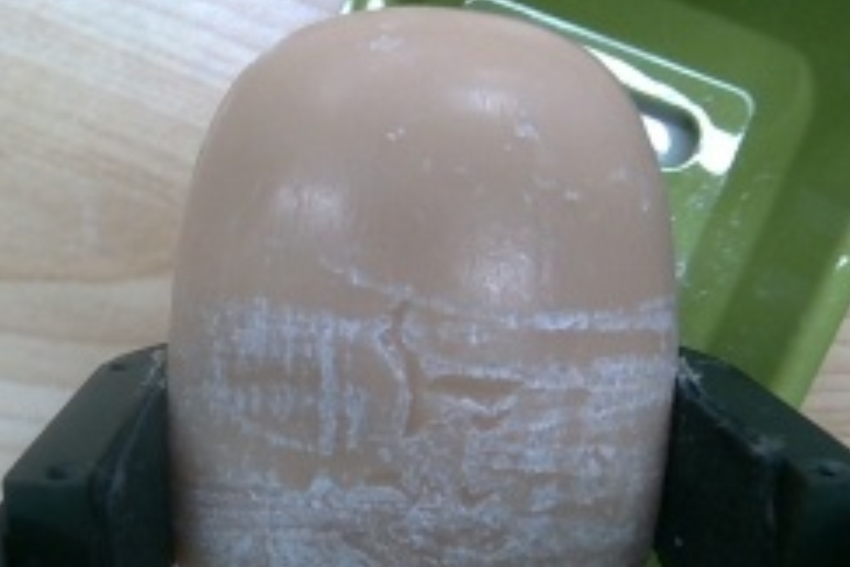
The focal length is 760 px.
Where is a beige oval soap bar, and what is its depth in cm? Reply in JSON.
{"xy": [421, 365], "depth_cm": 6.6}
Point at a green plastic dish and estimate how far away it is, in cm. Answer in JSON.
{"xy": [778, 50], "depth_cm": 13.5}
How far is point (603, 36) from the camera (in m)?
0.139
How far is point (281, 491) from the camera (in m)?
0.072
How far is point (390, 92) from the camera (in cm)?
6.5
